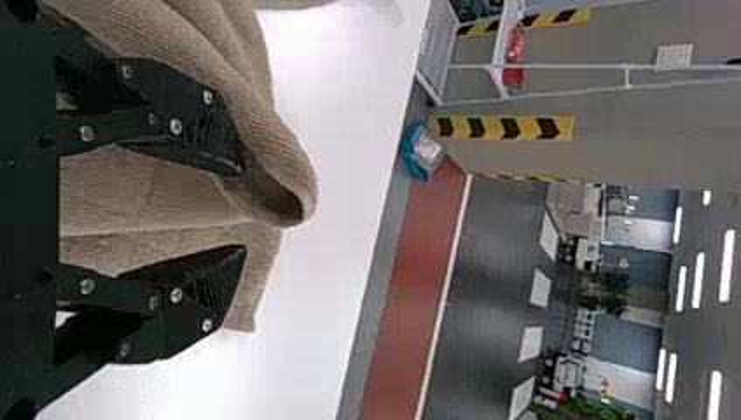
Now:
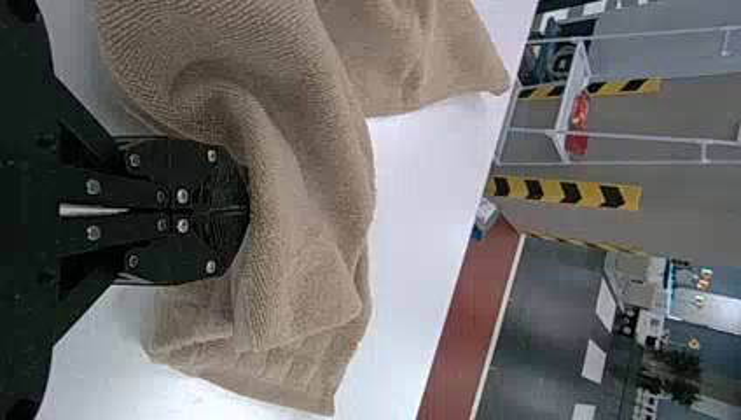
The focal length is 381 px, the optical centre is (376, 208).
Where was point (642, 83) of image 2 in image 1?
[572, 13]
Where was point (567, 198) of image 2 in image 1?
[507, 134]
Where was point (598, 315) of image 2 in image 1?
[542, 247]
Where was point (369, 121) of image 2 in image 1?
[263, 13]
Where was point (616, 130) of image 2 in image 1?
[549, 62]
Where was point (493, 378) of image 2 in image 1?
[449, 313]
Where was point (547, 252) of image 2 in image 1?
[494, 192]
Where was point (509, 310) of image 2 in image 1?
[460, 250]
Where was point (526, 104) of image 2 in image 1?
[465, 40]
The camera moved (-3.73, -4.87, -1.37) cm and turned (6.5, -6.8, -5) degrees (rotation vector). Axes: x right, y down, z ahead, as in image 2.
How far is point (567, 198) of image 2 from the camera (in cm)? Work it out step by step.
Match in image 1: (507, 134)
Lens distortion: small
Corrected for the turn = (507, 134) rotated by (-6.5, 6.8, 5) degrees = (562, 190)
Disparity in y = 190 - 198 = -8 px, too small to triangulate
Estimated depth ≈ 197.5 cm
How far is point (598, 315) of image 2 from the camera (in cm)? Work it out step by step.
Match in image 1: (542, 247)
Lens distortion: small
Corrected for the turn = (542, 247) rotated by (-6.5, 6.8, 5) degrees = (597, 313)
Disparity in y = 313 - 315 = -2 px, too small to triangulate
Estimated depth ≈ 587.1 cm
